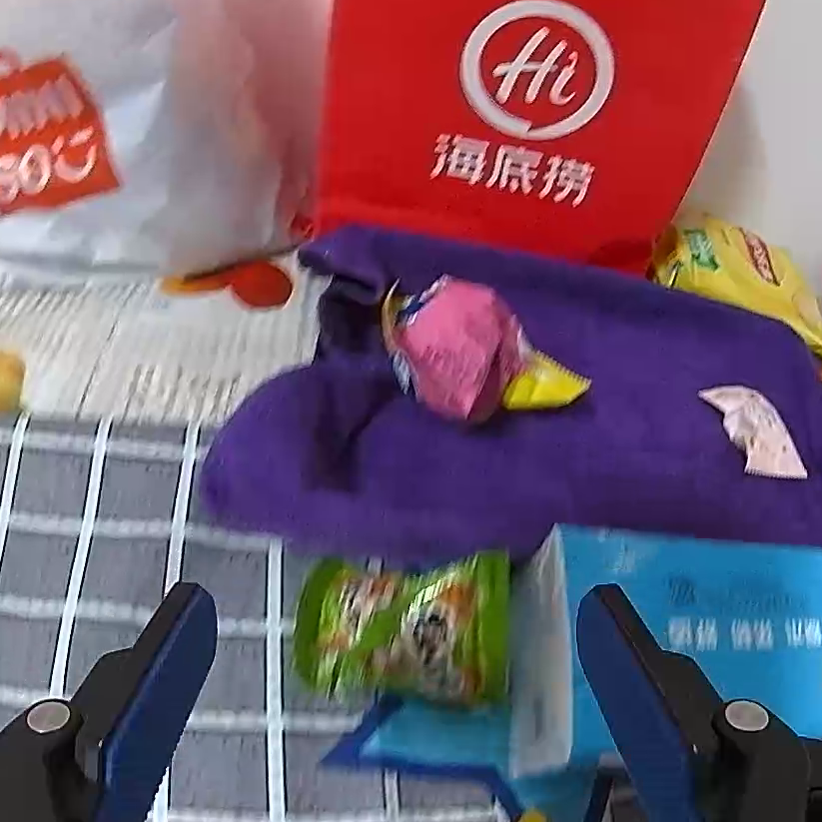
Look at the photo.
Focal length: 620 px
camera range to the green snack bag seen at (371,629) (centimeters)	19.4
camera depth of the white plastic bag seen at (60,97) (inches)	9.3
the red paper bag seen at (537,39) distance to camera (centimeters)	26.7
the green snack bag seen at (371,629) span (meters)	0.074
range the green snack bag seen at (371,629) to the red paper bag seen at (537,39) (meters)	0.290
